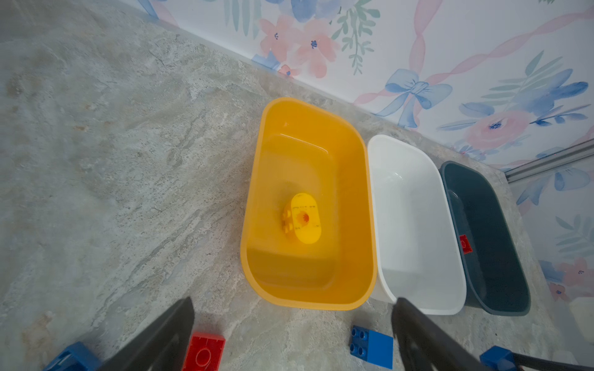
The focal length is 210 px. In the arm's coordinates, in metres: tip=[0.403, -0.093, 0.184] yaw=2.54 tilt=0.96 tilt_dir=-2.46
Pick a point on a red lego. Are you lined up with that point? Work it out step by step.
Red lego: pixel (205, 349)
Where the gripper would land if lowered vertically: (233, 301)
Gap right in the picture ≈ -0.026 m
Gap up in the picture ≈ -0.037 m
Picture right, in the arm's axes = (cos(yaw), sin(yaw)) = (cos(2.54), sin(2.54)) = (-0.824, 0.566)
Picture up, in the arm's axes = (-sin(yaw), cos(yaw)) = (-0.566, -0.824)
Move = gap right × picture right + gap up × picture up = -0.026 × (-0.824, 0.566) + (-0.037) × (-0.566, -0.824) = (0.042, 0.016) m
New position = tip + move = (0.403, -0.093) + (0.042, 0.016) = (0.445, -0.077) m
Length of the move = √(0.042² + 0.016²) = 0.045 m
Lined up (within 0.02 m)? 0.045 ≥ 0.02, so no
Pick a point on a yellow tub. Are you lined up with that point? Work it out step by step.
Yellow tub: pixel (310, 157)
Where the gripper would land if lowered vertically: (233, 301)
Gap right in the picture ≈ 0.101 m
Gap up in the picture ≈ 0.199 m
Picture right, in the arm's axes = (cos(yaw), sin(yaw)) = (cos(2.54), sin(2.54)) = (-0.824, 0.566)
Picture up, in the arm's axes = (-sin(yaw), cos(yaw)) = (-0.566, -0.824)
Move = gap right × picture right + gap up × picture up = 0.101 × (-0.824, 0.566) + 0.199 × (-0.566, -0.824) = (-0.196, -0.107) m
New position = tip + move = (0.403, -0.093) + (-0.196, -0.107) = (0.207, -0.200) m
Length of the move = √((-0.196)² + (-0.107)²) = 0.223 m
Lined up (within 0.02 m)? 0.223 ≥ 0.02, so no
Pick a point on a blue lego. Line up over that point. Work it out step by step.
Blue lego: pixel (372, 345)
Where the gripper would land if lowered vertically: (233, 301)
Gap right in the picture ≈ 0.163 m
Gap up in the picture ≈ -0.047 m
Picture right, in the arm's axes = (cos(yaw), sin(yaw)) = (cos(2.54), sin(2.54)) = (-0.824, 0.566)
Picture up, in the arm's axes = (-sin(yaw), cos(yaw)) = (-0.566, -0.824)
Move = gap right × picture right + gap up × picture up = 0.163 × (-0.824, 0.566) + (-0.047) × (-0.566, -0.824) = (-0.108, 0.131) m
New position = tip + move = (0.403, -0.093) + (-0.108, 0.131) = (0.295, 0.038) m
Length of the move = √((-0.108)² + 0.131²) = 0.170 m
Already lined up (within 0.02 m)? 0.170 ≥ 0.02, so no
